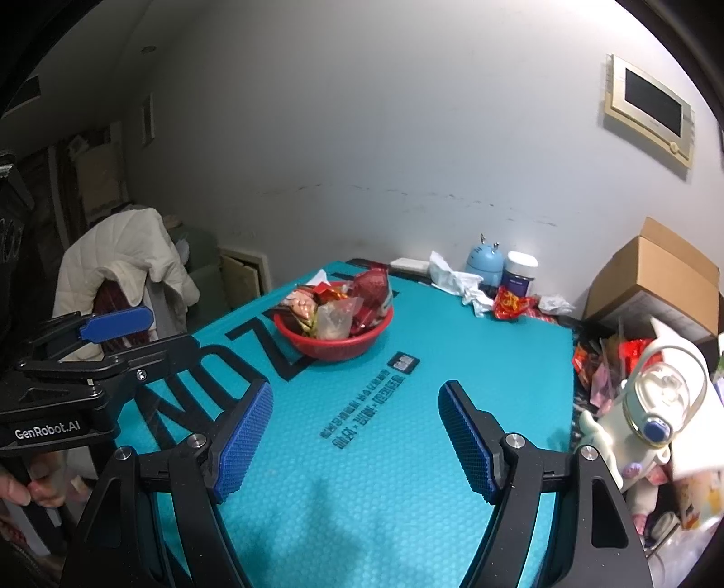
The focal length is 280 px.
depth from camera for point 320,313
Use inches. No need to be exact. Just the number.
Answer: 14
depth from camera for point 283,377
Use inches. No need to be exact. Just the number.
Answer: 15
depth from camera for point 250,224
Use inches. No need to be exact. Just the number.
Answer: 40
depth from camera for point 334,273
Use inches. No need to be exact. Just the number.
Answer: 25
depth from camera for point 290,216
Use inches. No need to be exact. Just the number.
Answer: 34
